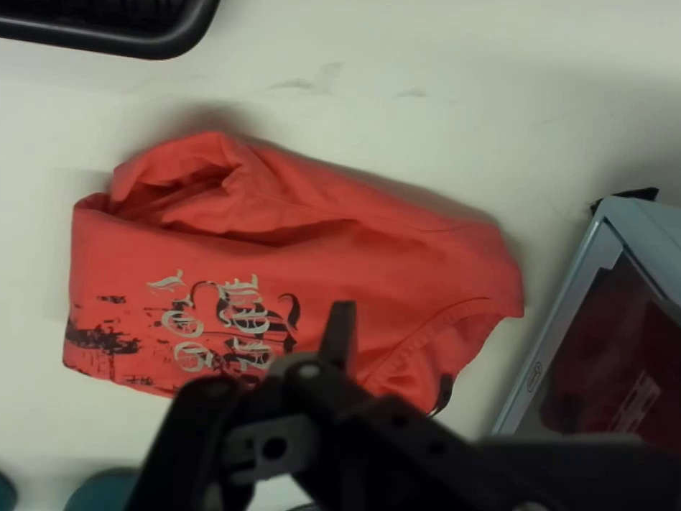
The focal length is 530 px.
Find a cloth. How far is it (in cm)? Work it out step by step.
Pixel: (233, 236)
Endpoints: (71, 255), (521, 287)
Span in the image = √((521 − 71)² + (287 − 255)²) = 451 px
Real span ≈ 29.6 cm
Depth = focal length × real span / span in the image = 530 × 29.6 / 451 = 34.8 cm
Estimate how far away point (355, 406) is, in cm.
9.7
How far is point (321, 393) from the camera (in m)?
0.108
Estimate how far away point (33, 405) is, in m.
0.440
